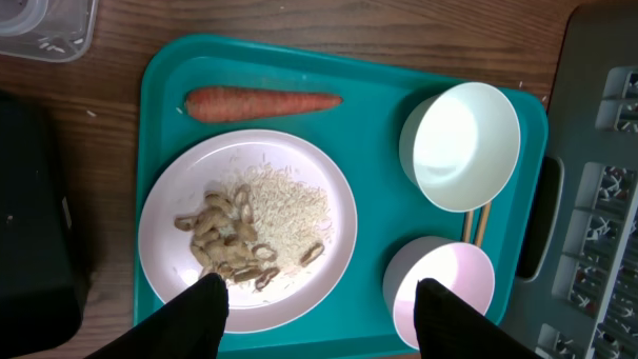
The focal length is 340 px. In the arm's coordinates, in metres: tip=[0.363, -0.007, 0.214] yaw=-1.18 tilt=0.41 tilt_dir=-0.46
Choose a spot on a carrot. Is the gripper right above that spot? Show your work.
Carrot: pixel (217, 104)
Where the gripper would land: (244, 163)
Offset right in the picture ≈ -0.021 m
Offset up in the picture ≈ 0.050 m
Picture right, in the arm's axes = (cos(yaw), sin(yaw)) = (cos(-1.18), sin(-1.18)) = (0.381, -0.925)
Picture up, in the arm's axes = (-sin(yaw), cos(yaw)) = (0.925, 0.381)
Move = offset right · picture right + offset up · picture up = -0.021 · (0.381, -0.925) + 0.050 · (0.925, 0.381) = (0.038, 0.038) m
Goal = tip + move = (0.363, -0.007) + (0.038, 0.038) = (0.401, 0.031) m
Length of the move = √(0.038² + 0.038²) = 0.054 m
Lined up (within 0.02 m)? 0.054 ≥ 0.02, so no
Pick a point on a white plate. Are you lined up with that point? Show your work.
White plate: pixel (244, 148)
Where the gripper would land: (244, 163)
Offset right in the picture ≈ 0.001 m
Offset up in the picture ≈ 0.013 m
Picture right, in the arm's axes = (cos(yaw), sin(yaw)) = (cos(-1.18), sin(-1.18)) = (0.381, -0.925)
Picture up, in the arm's axes = (-sin(yaw), cos(yaw)) = (0.925, 0.381)
Move = offset right · picture right + offset up · picture up = 0.001 · (0.381, -0.925) + 0.013 · (0.925, 0.381) = (0.012, 0.004) m
Goal = tip + move = (0.363, -0.007) + (0.012, 0.004) = (0.375, -0.003) m
Length of the move = √(0.012² + 0.004²) = 0.013 m
Lined up (within 0.02 m)? 0.013 < 0.02, so yes
